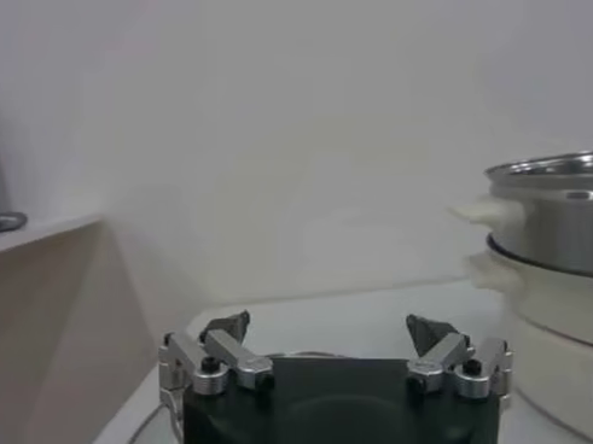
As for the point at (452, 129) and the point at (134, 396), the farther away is the point at (452, 129).
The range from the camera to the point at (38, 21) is 73.6 cm.
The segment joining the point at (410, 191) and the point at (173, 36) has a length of 50.1 cm.
